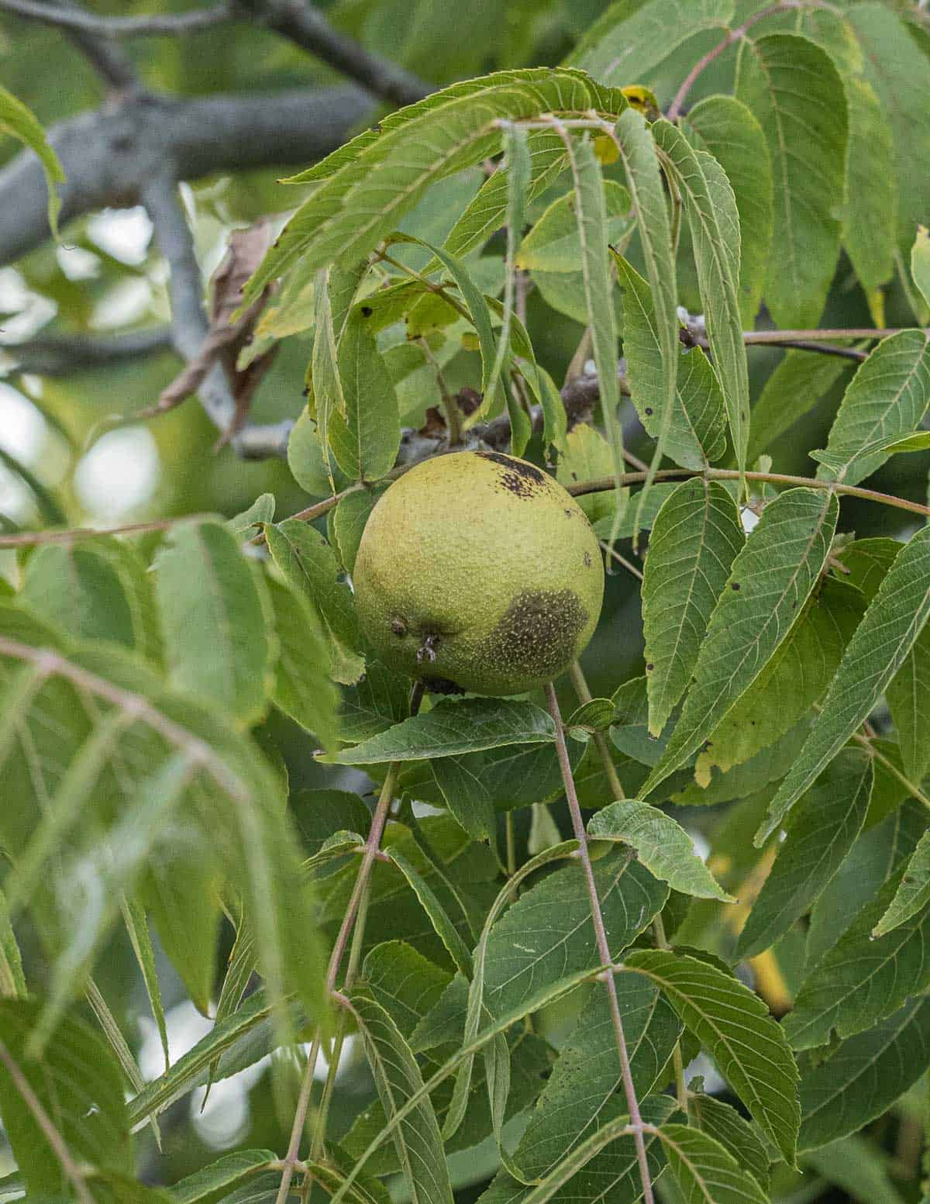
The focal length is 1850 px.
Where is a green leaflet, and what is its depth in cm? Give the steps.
Position in the image: (656, 271)
Edges: (634, 108), (634, 542)
Size in the image = 542 - 108 = 434 px
Physical size ≈ 9.4 cm
Depth = focal length · physical size / size in the image = 1850 · 9.4 / 434 = 40.1 cm
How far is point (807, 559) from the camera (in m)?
0.456
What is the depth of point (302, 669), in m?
0.393
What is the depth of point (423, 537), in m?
0.446
